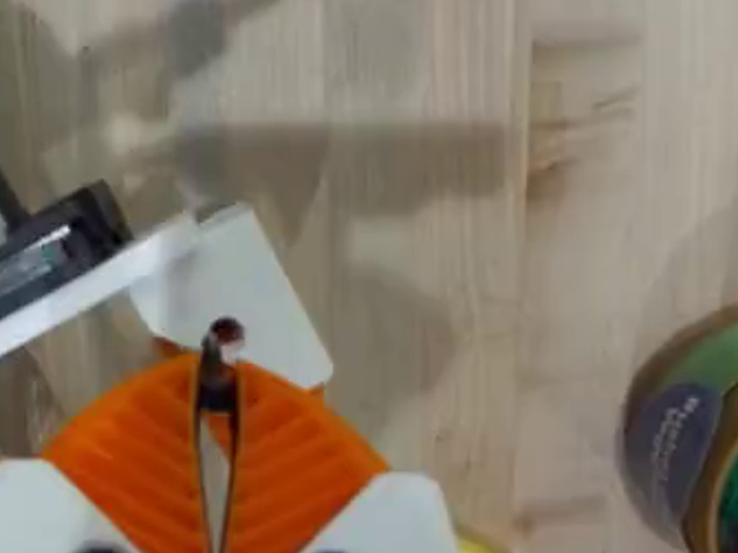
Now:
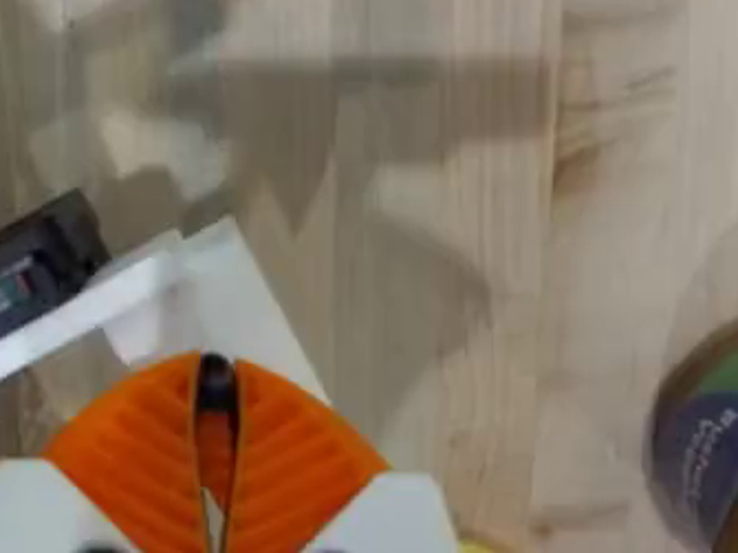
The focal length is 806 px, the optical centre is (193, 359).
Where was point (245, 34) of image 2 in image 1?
[244, 61]
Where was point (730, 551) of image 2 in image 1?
[697, 530]
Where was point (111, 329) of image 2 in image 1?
[135, 292]
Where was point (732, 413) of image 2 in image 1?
[694, 399]
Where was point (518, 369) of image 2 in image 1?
[499, 368]
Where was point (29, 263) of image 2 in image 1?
[67, 231]
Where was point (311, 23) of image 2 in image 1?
[305, 48]
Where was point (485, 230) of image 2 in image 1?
[466, 238]
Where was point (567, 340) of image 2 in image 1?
[543, 341]
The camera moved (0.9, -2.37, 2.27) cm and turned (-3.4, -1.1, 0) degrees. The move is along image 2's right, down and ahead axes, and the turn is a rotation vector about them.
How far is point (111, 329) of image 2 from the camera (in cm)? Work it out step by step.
Match in image 1: (135, 292)
Lens distortion: small
Without the rotation = (135, 292) rotated by (3.4, 1.1, 0) degrees = (150, 244)
Parallax in y = 244 − 329 = -85 px
Pixels from centre = 244 − 359 = -115 px
Depth = (focal length × move down − pixels from centre × move ahead) ÷ parallax = (806 × (-2.37) − (-115) × 2.27) ÷ (-85) = (-1910.22 − (-261.05)) ÷ (-85) = -1649.17 ÷ (-85) = 19.4 cm
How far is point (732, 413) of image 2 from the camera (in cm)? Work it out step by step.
Match in image 1: (694, 399)
Lens distortion: small
Without the rotation = (694, 399) rotated by (3.4, 1.1, 0) degrees = (715, 351)
Parallax in y = 351 − 413 = -62 px
Pixels from centre = 351 − 359 = -8 px
Depth = (focal length × move down − pixels from centre × move ahead) ÷ parallax = (806 × (-2.37) − (-8) × 2.27) ÷ (-62) = (-1910.22 − (-18.16)) ÷ (-62) = -1892.06 ÷ (-62) = 30.5 cm
